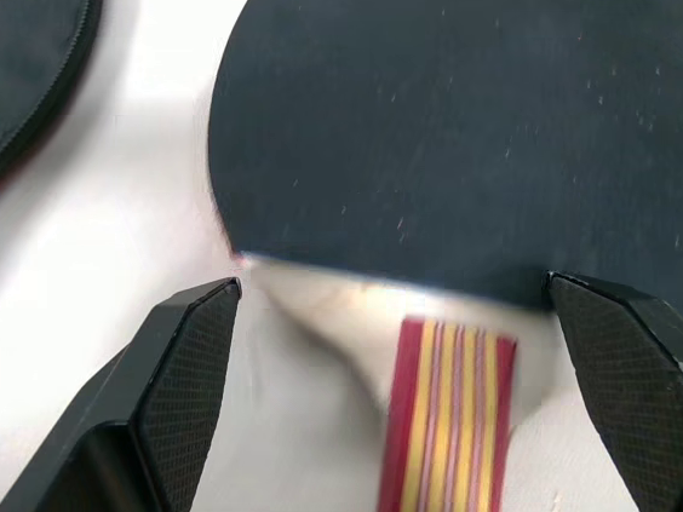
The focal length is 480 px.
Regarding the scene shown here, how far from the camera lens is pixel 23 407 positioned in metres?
0.119

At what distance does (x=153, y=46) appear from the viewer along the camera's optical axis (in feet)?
0.504

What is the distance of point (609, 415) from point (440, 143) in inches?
2.67

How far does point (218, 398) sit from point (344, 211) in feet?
0.170

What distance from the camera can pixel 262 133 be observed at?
124mm

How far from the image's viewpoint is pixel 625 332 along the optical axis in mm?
78

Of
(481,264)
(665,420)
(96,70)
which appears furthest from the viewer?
(96,70)

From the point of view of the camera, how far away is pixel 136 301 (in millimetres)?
127

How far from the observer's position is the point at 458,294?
10.6cm

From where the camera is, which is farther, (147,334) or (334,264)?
(334,264)

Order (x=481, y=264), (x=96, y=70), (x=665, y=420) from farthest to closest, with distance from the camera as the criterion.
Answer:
(x=96, y=70) > (x=481, y=264) > (x=665, y=420)

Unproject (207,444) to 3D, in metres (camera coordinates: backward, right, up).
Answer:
(-0.084, -0.024, -0.033)

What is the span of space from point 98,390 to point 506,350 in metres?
0.078

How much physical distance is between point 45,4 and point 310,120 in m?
0.098

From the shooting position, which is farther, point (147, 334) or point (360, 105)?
point (360, 105)

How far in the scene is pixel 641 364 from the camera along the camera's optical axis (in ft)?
0.242

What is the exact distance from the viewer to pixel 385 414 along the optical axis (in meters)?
0.102

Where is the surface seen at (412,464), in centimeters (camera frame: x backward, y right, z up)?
(-9.3, 1.4, -4.0)

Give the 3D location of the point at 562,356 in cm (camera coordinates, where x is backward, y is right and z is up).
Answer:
(-10.2, 4.7, -2.1)

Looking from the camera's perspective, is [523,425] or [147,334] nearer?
[147,334]

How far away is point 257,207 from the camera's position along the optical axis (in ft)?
0.390

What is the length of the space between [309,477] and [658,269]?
97 mm
